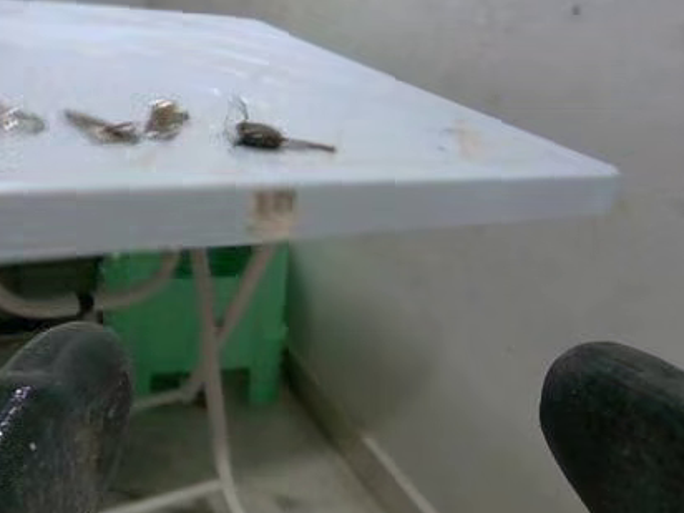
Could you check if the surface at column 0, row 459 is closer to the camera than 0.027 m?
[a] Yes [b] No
b
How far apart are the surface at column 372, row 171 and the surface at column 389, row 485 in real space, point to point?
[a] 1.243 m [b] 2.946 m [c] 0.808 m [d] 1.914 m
c
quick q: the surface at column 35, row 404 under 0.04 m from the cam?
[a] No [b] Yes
a
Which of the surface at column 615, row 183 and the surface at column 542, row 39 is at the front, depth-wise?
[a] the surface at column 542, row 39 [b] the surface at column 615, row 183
b
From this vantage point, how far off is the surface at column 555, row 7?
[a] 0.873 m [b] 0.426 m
a
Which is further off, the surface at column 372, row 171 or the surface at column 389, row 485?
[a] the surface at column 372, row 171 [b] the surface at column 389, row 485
b
